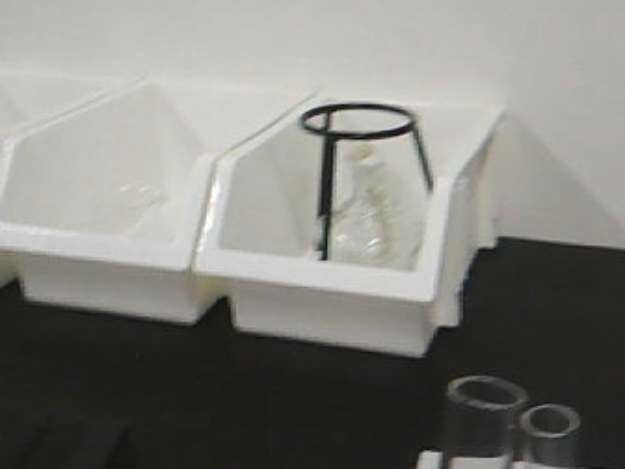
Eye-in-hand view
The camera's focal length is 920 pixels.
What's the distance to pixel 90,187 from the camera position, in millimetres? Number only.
731
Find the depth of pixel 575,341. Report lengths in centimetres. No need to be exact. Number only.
59
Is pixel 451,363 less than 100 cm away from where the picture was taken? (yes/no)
yes
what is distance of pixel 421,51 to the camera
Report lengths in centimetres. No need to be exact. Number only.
73
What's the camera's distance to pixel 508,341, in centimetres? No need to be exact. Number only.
60
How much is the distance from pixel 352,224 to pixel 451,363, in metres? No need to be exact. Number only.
0.13
